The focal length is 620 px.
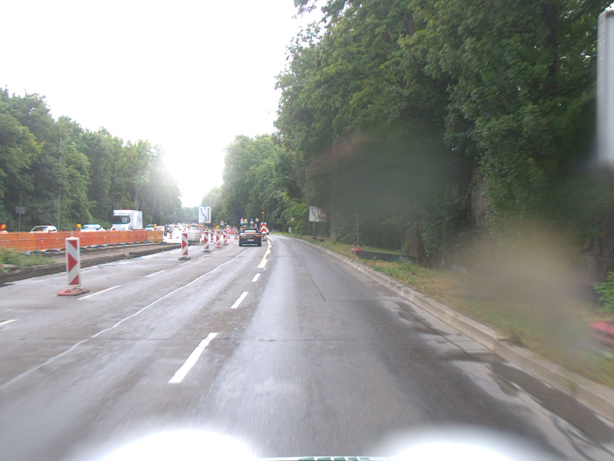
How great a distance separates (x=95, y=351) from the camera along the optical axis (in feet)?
25.8

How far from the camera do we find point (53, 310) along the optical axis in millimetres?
11740

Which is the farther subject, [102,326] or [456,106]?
[456,106]

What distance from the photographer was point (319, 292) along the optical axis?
15.0 metres

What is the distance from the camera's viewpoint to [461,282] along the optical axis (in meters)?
15.5

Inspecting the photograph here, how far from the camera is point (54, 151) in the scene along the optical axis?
6418 centimetres

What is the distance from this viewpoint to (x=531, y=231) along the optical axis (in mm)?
14292

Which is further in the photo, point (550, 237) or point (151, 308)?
point (550, 237)

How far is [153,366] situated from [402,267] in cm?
1438

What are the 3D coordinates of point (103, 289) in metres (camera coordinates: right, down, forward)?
(-5.06, 1.39, 15.44)

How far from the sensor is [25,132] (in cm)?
5876

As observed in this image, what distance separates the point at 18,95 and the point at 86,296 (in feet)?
190

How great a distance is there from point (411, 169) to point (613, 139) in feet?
74.7

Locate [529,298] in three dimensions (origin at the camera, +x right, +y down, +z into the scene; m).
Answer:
(4.90, 1.42, 13.58)

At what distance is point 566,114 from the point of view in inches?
499

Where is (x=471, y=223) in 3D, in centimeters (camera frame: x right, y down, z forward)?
(628, -25, 2364)

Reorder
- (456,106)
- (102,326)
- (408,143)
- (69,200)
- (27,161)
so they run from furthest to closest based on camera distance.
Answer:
(69,200) > (27,161) > (408,143) > (456,106) > (102,326)

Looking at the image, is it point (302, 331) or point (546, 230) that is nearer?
point (302, 331)

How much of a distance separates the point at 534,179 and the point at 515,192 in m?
1.12

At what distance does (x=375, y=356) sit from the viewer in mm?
7537

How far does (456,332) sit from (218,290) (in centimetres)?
765

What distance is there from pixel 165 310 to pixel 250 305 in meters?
1.77

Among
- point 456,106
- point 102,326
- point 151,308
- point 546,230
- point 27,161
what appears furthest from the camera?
point 27,161
